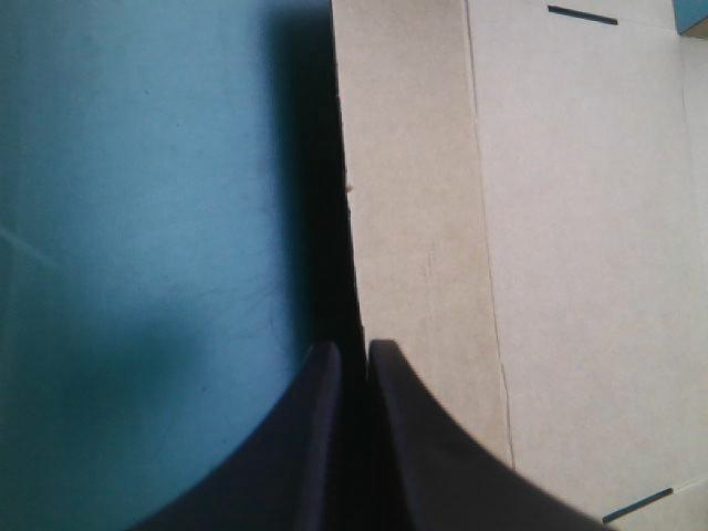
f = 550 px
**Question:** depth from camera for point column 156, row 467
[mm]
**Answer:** About 196 millimeters.

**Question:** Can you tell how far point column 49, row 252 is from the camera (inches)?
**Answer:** About 7.4 inches.

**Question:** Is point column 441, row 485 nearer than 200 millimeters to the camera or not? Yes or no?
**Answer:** Yes.

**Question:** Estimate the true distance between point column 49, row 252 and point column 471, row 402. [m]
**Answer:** About 0.190 meters.

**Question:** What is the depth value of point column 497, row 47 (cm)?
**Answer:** About 28.8 centimeters.

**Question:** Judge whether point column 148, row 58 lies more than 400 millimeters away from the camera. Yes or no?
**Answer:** No.

